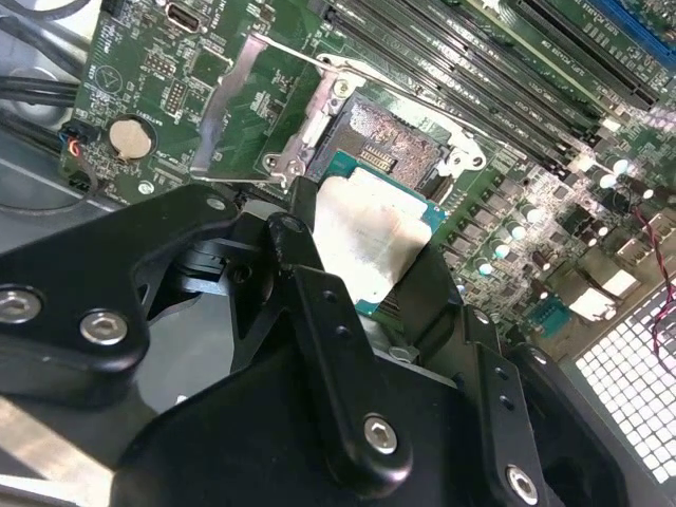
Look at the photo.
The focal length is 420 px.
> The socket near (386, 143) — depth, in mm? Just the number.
217
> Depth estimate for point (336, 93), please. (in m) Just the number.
0.200
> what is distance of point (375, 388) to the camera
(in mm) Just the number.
70
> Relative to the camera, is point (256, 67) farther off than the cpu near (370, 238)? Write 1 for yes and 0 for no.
1
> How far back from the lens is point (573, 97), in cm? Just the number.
20.7
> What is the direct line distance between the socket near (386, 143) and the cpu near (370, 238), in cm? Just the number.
9.0
